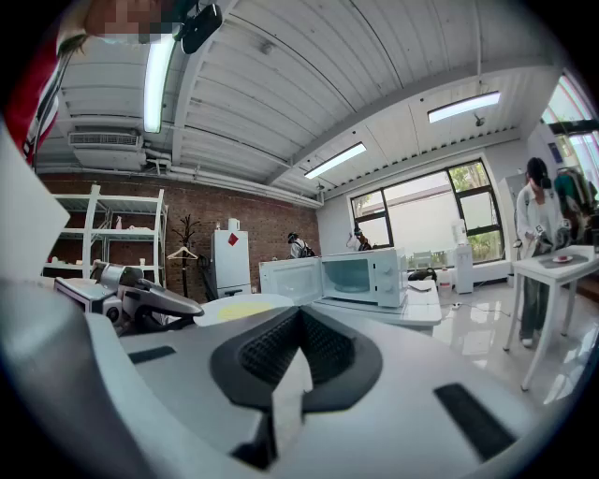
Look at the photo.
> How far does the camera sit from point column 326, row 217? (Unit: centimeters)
Approx. 394.0 cm.
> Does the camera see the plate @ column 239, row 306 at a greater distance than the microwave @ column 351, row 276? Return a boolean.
False
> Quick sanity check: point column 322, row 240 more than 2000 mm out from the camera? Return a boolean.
True
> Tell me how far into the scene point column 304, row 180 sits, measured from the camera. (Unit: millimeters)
Approx. 3084 mm.
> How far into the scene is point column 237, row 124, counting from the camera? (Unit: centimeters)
Approx. 148.0 cm.
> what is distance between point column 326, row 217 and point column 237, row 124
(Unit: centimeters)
Approx. 306.2 cm.
